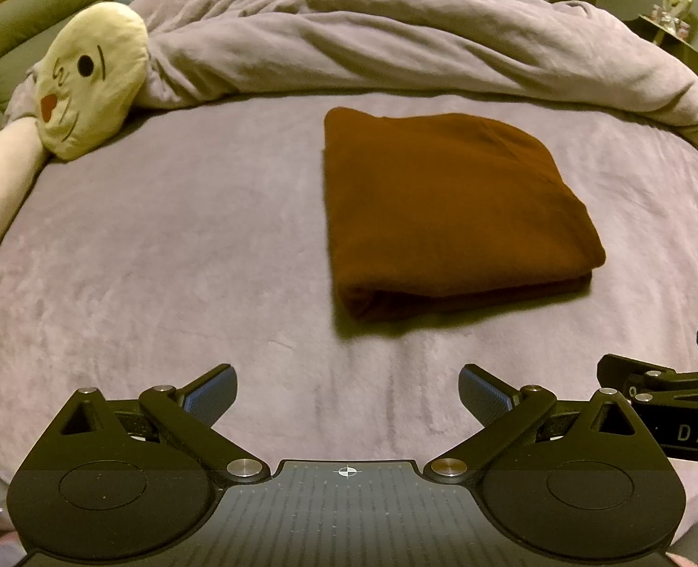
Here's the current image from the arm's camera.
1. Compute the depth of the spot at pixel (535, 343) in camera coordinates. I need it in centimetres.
~23.8 centimeters.
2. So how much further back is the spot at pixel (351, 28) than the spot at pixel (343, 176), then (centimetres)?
~13.9 centimeters.
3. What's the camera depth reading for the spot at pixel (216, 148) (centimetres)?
~42.4 centimeters.
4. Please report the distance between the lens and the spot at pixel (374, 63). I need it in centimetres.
~44.5 centimeters.
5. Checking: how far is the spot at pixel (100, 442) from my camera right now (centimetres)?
~5.3 centimeters.
